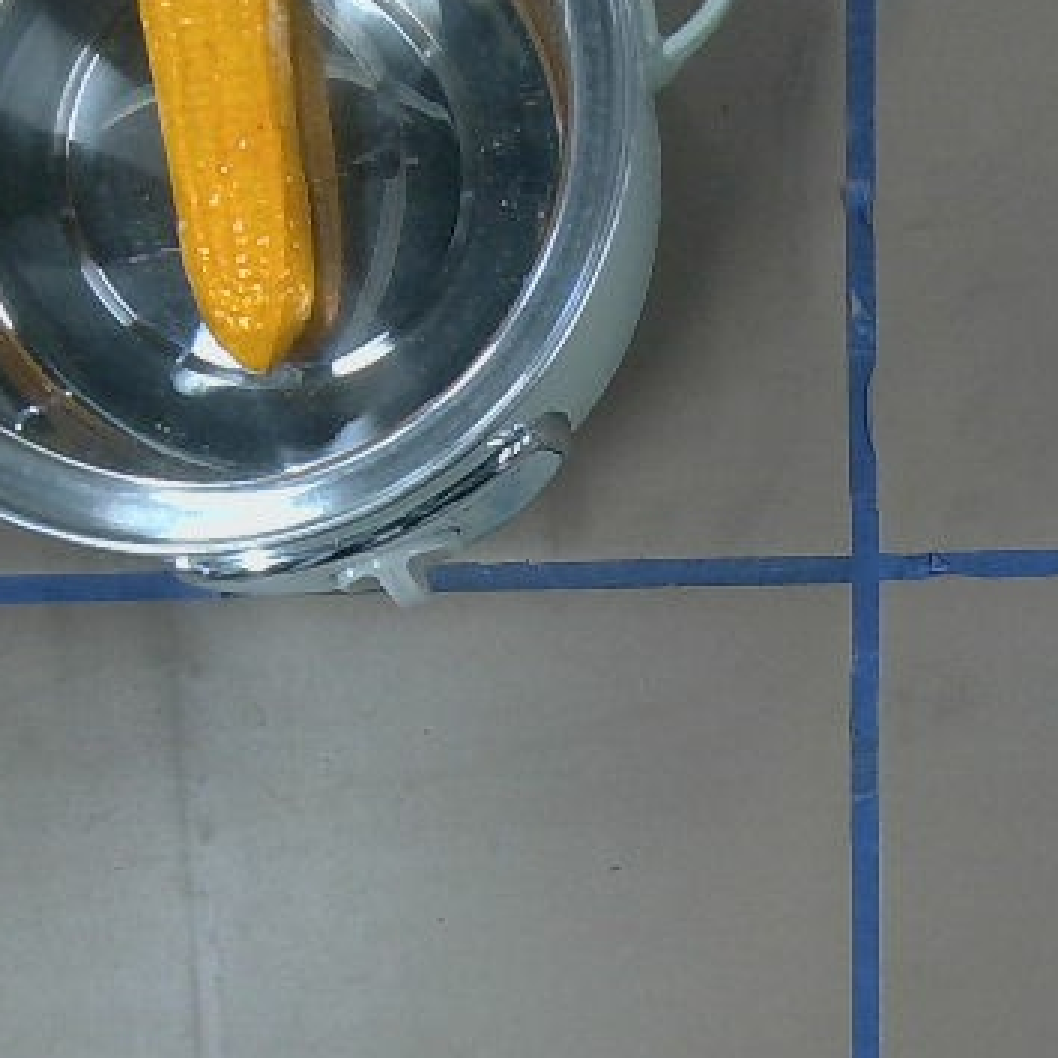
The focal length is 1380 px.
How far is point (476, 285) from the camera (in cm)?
44.2
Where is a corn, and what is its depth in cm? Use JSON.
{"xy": [219, 37], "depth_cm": 39.1}
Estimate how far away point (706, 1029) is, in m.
0.519
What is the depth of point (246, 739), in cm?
50.2
